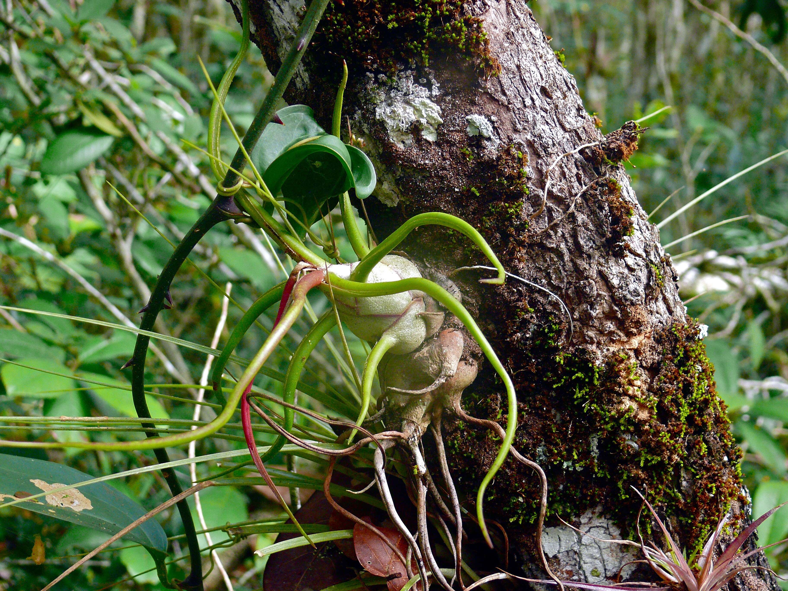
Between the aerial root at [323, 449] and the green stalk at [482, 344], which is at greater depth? The aerial root is deeper.
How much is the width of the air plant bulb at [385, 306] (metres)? roughly 0.038 metres
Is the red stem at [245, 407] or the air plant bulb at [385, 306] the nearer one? I'd say the red stem.
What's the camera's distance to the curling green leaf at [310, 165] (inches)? Depth: 10.2 inches.
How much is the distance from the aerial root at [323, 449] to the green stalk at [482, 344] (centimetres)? About 8.4 centimetres apart.
